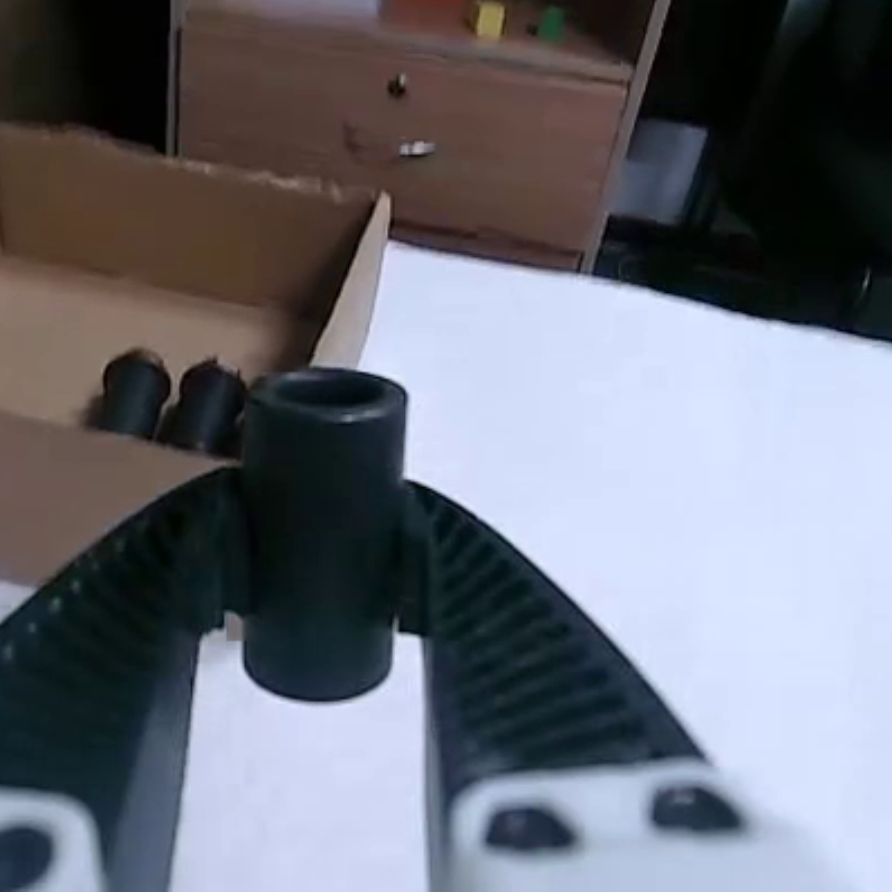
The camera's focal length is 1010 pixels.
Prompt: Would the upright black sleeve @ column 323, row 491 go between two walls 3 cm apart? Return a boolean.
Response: true

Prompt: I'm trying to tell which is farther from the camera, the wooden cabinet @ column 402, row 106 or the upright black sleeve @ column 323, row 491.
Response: the wooden cabinet

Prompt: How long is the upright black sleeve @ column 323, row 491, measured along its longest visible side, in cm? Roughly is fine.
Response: around 4 cm

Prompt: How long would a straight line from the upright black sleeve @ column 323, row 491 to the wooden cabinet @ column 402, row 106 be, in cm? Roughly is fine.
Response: around 107 cm

